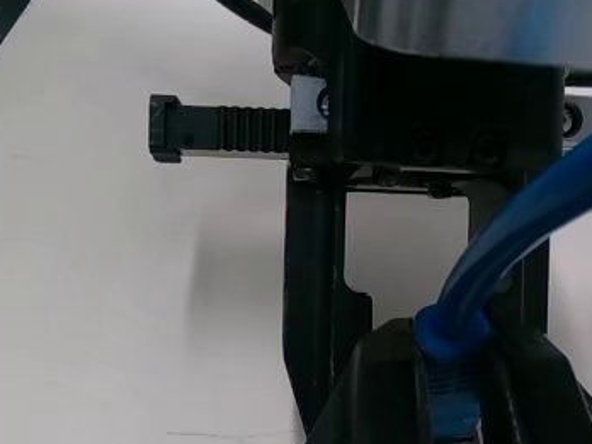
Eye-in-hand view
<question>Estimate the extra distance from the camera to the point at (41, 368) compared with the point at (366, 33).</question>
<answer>Just about 3.0 in.</answer>
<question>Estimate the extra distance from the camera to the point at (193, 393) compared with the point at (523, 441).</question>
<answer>Just about 3.2 in.</answer>
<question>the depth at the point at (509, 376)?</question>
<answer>Approximately 2.8 in.</answer>
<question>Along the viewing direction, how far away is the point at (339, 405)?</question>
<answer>That's 2.8 in.</answer>
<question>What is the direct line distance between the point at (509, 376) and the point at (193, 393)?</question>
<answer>Around 3.5 in.</answer>
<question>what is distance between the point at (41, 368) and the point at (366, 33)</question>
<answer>Looks like 4.3 in.</answer>
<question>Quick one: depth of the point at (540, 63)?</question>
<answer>It's 2.7 in away.</answer>
